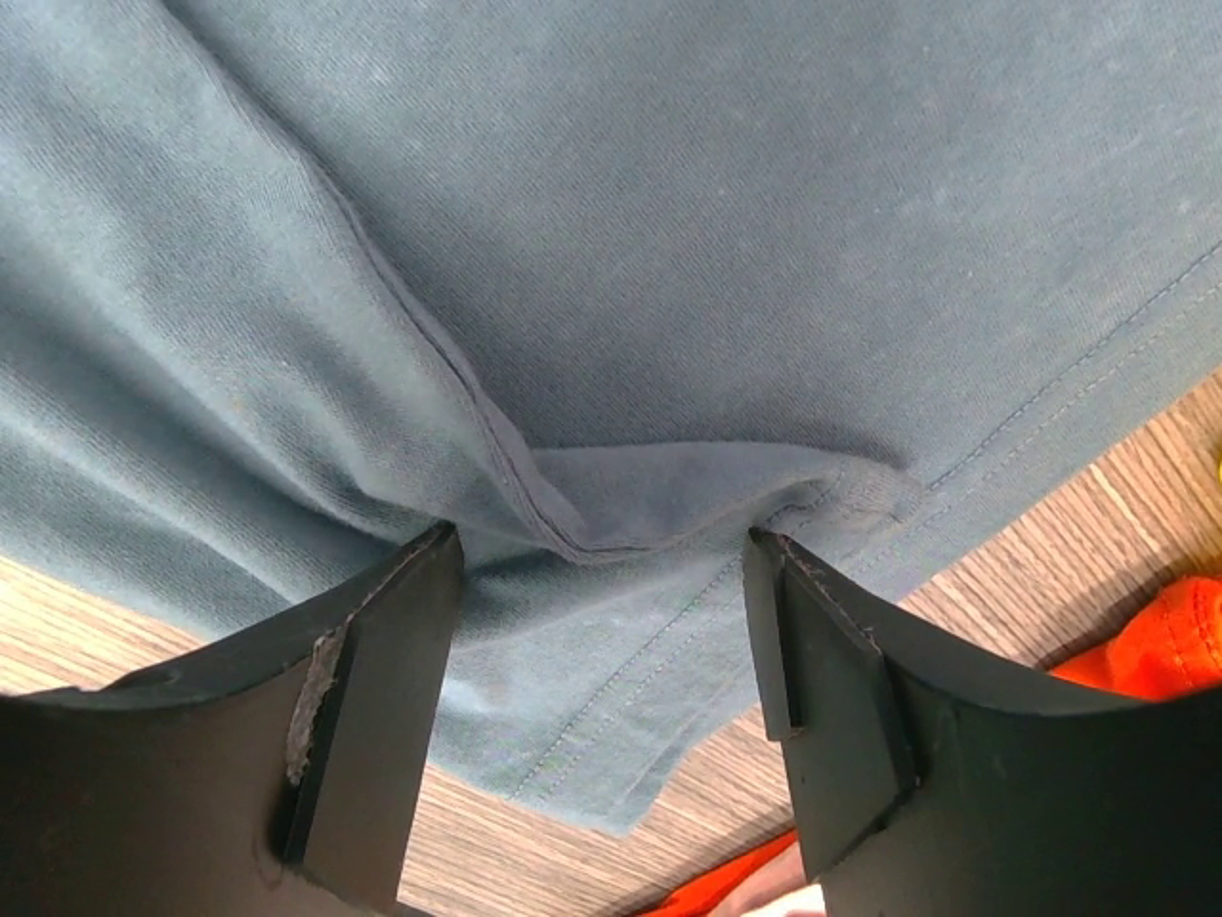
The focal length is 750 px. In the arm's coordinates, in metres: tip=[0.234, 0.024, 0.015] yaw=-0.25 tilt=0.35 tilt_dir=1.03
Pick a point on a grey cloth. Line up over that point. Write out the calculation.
Grey cloth: at (600, 285)
Where the gripper would land: (599, 548)
Error right in the image ~ 0.000 m
Error up in the image ~ 0.053 m
Image right, in the arm's axes = (cos(yaw), sin(yaw)) = (cos(-0.25), sin(-0.25)) = (0.969, -0.247)
Image up, in the arm's axes = (-sin(yaw), cos(yaw)) = (0.247, 0.969)
Move = error right * image right + error up * image up = 0.000 * (0.969, -0.247) + 0.053 * (0.247, 0.969) = (0.013, 0.051) m
Target = tip + move = (0.234, 0.024) + (0.013, 0.051) = (0.247, 0.075) m
Length of the move = sqrt(0.013**2 + 0.051**2) = 0.053 m
Lined up before the move (within 0.02 m)? 0.053 >= 0.02, so no
